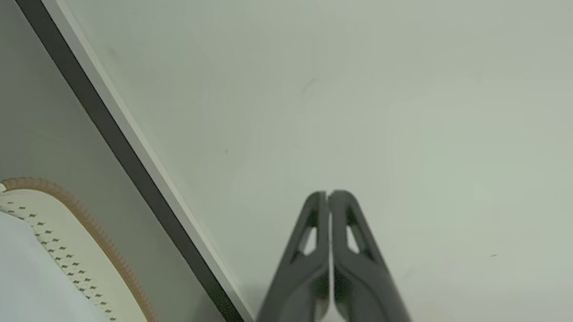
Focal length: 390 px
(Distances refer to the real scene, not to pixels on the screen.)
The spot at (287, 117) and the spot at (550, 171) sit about 431 mm from each other.
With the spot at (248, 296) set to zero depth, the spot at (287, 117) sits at -241 mm.
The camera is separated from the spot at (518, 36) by 497 mm.
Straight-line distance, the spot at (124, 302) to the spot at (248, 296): 402 mm.
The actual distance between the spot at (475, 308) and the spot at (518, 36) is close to 550 mm.
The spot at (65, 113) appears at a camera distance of 641 mm.
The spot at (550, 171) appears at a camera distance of 583 mm.
